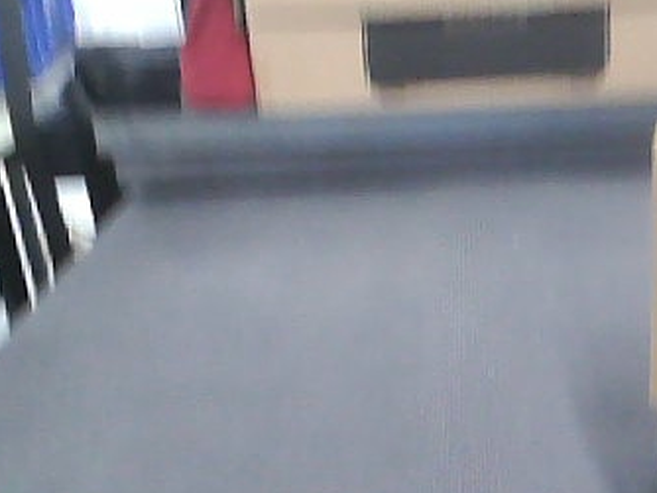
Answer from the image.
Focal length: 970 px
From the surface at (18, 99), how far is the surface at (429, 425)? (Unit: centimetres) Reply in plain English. In the real scene, the surface at (18, 99) and the surface at (429, 425) are separated by 95.1 cm, point to point.
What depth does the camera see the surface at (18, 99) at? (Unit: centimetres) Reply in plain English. The surface at (18, 99) sits 135.0 cm from the camera.
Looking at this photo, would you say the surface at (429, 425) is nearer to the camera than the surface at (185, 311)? Yes.
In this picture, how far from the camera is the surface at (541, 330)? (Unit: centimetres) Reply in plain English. In camera coordinates, the surface at (541, 330) has a depth of 67.0 cm.
